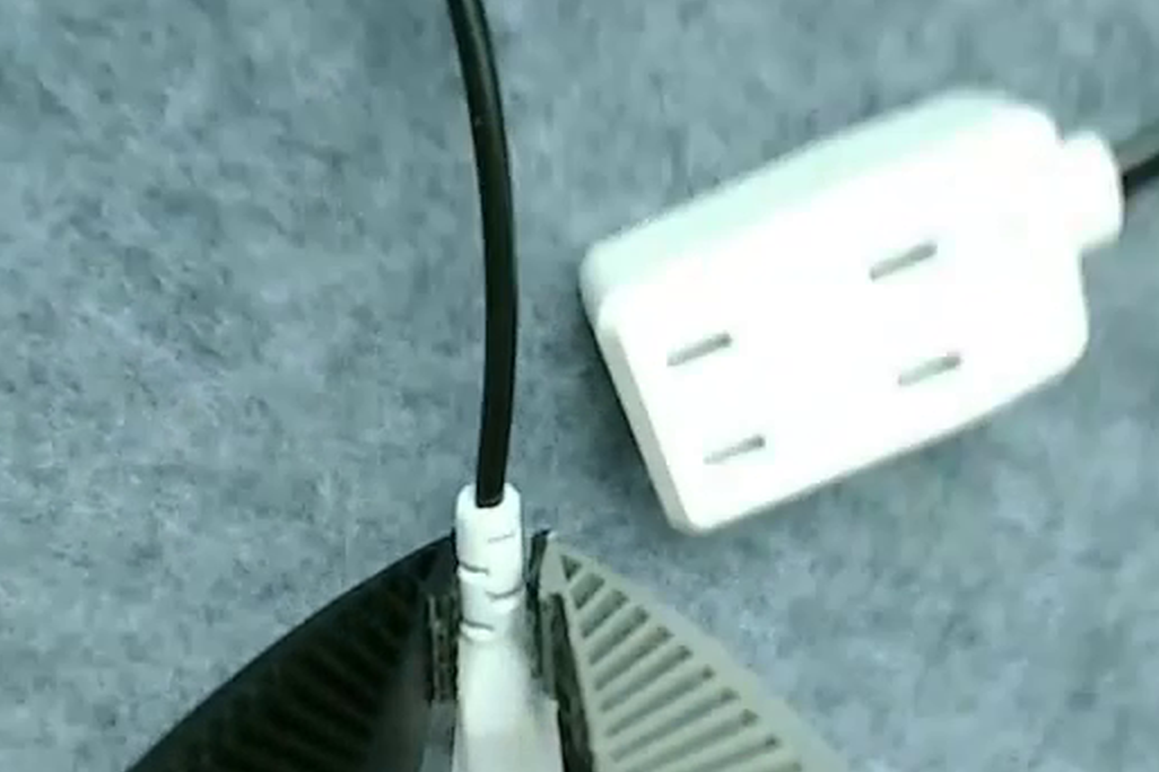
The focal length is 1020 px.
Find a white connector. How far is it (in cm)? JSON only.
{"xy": [850, 303], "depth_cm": 10.5}
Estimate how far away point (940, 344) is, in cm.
10.8
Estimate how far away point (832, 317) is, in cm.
10.6
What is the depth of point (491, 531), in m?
0.12
